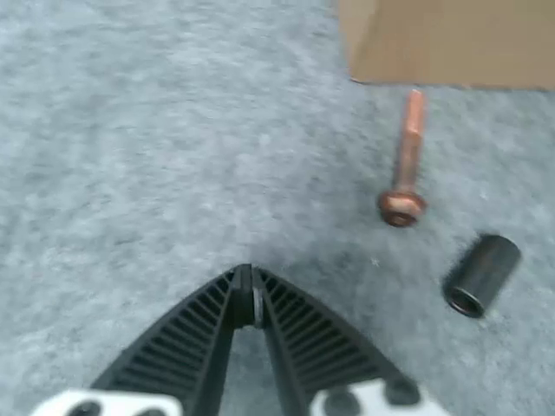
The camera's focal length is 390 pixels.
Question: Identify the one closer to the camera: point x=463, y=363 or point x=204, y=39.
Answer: point x=463, y=363

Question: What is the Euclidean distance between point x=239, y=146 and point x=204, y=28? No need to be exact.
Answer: roughly 7 centimeters

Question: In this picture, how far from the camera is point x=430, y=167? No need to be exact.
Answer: roughly 19 centimeters

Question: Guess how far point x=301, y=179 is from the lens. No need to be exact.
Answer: roughly 18 centimeters

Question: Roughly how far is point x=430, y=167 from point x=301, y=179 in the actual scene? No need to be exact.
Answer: roughly 7 centimeters

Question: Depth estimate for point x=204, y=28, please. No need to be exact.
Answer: roughly 21 centimeters

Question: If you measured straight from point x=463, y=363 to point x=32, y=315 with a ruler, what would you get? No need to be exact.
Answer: roughly 17 centimeters

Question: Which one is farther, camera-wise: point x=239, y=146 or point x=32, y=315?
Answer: point x=239, y=146

